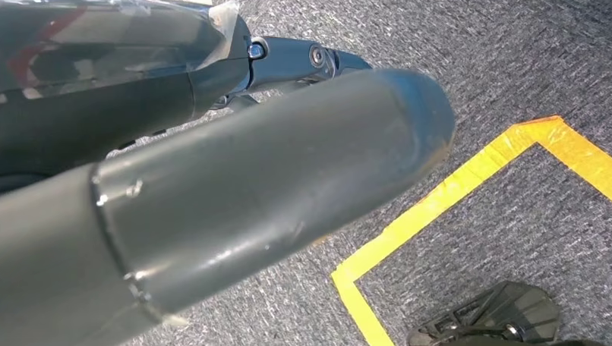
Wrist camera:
Question: Tell me the distance between the camera and the spot at pixel column 514, row 219.
Answer: 0.277 m

Question: How far from the camera would you say the spot at pixel column 515, row 147 is?
Answer: 0.284 m

Question: Can you estimate how far the spot at pixel column 355, row 7 is from the spot at pixel column 469, row 156?
Answer: 0.214 m

Question: What is the distance between the camera and the spot at pixel column 356, row 321?
Answer: 0.331 m

